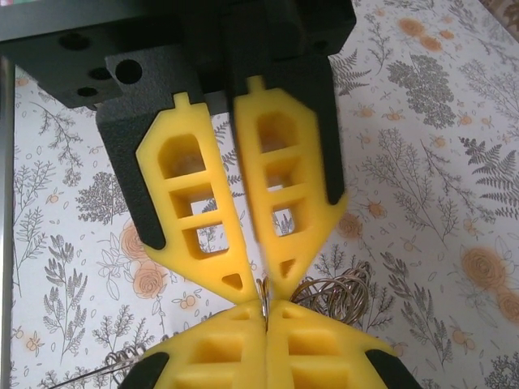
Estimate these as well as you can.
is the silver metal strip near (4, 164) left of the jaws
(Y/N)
Y

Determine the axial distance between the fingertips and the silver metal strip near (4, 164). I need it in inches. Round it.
Roughly 9 in.

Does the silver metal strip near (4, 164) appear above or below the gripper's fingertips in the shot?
Above.

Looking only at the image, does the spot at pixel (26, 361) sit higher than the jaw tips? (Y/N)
N.

